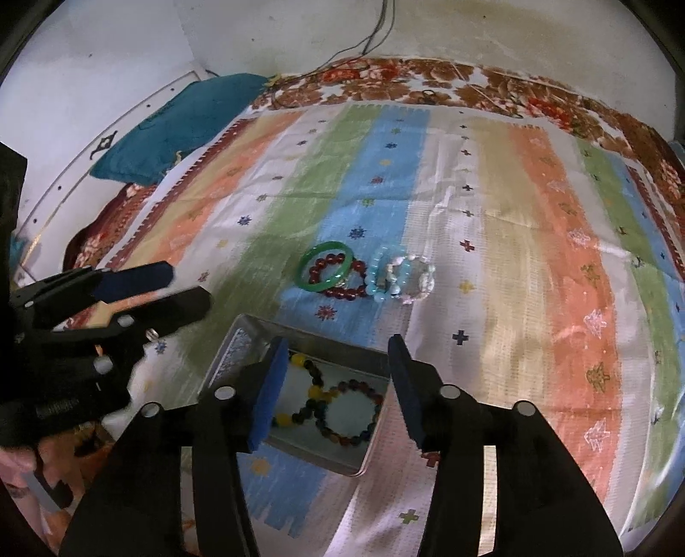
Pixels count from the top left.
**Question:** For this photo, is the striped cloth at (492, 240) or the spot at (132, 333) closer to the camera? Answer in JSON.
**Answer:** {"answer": "spot at (132, 333)"}

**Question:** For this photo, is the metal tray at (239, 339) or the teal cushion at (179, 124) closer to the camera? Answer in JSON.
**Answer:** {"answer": "metal tray"}

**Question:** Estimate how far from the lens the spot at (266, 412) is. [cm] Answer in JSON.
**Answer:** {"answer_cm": 7.6}

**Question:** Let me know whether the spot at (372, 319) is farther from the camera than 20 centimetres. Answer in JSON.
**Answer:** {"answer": true}

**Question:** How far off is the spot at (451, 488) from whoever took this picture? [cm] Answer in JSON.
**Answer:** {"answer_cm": 4.2}

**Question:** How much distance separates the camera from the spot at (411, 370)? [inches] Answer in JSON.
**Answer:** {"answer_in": 3.5}

